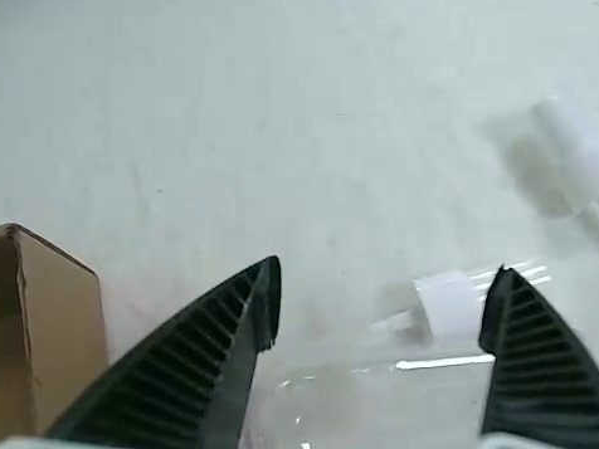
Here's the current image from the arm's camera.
Nearer to camera: the spot at column 482, row 374, or the spot at column 443, row 89? the spot at column 482, row 374
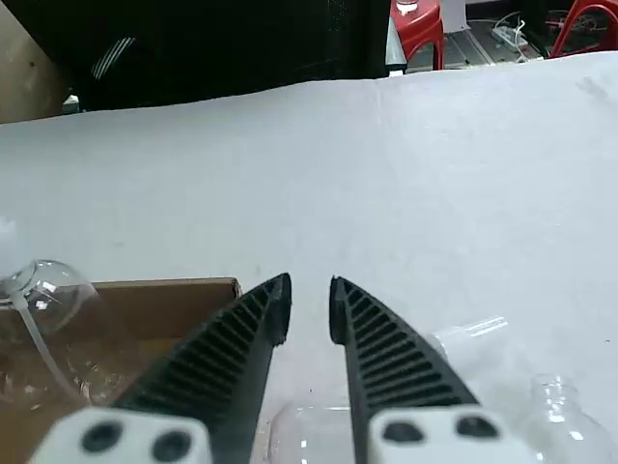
Nearer to camera: the spot at column 325, row 322, or the dark floor at column 242, row 49? the spot at column 325, row 322
